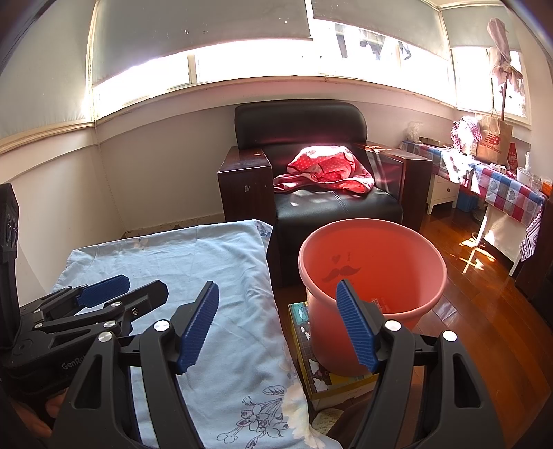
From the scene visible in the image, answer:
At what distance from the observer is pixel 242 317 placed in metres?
0.254

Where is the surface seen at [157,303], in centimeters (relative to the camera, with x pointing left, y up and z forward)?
(8.7, -5.5, 13.0)

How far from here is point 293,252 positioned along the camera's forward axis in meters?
0.818

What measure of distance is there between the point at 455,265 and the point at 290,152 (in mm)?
1148

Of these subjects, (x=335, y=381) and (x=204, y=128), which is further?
(x=204, y=128)

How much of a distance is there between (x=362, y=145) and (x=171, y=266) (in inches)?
43.90

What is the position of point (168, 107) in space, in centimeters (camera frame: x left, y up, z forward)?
(66.7, 73.9, 102.9)

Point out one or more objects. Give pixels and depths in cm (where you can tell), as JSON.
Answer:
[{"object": "pink bucket", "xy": [372, 276], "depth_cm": 39.9}, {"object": "box", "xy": [311, 363], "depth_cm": 36.1}, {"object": "wood floor", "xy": [484, 311]}]

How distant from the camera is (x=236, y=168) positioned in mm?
695

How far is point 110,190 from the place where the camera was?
119.2 centimetres

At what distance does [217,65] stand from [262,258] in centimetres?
134.3

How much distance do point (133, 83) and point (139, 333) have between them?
1.554 metres

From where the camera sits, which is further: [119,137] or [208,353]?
[119,137]

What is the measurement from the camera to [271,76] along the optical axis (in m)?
1.046

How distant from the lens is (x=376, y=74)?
1.214 m

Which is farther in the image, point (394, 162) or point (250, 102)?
point (250, 102)

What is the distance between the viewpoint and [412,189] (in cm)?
77.6

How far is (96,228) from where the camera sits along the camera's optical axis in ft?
3.340
